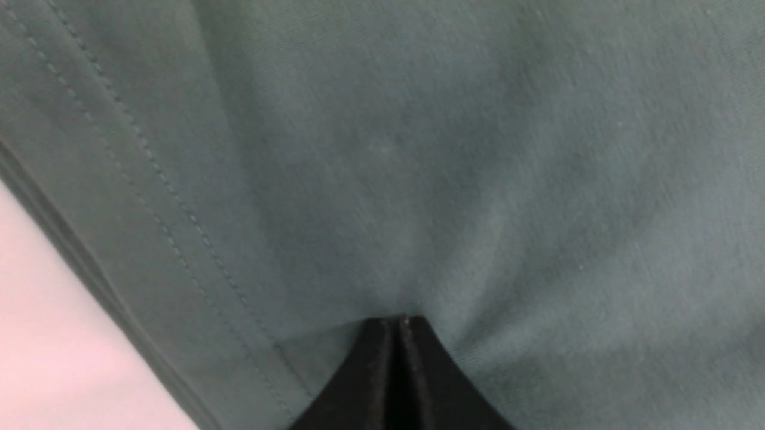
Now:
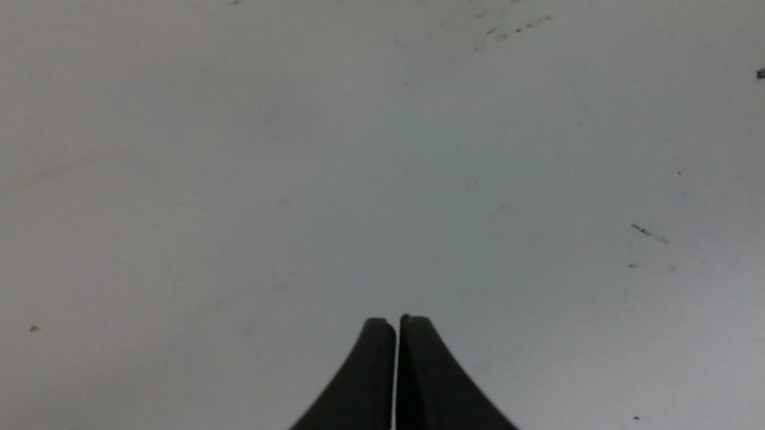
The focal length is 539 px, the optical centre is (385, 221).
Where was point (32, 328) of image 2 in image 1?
out of view
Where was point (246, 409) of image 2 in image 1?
out of view
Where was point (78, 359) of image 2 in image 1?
out of view
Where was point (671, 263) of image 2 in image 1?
out of view
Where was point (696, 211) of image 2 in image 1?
out of view
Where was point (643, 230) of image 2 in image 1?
out of view
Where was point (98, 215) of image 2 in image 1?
out of view
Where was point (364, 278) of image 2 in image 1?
out of view
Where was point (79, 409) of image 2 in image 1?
out of view
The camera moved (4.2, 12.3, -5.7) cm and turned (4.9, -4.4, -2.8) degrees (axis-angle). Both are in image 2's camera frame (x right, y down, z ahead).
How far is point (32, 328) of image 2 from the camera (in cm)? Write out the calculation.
In image 1: out of view, so can't triangulate
Depth ≈ 20.8 cm
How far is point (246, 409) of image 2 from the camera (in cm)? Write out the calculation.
In image 1: out of view, so can't triangulate
Depth ≈ 21.3 cm
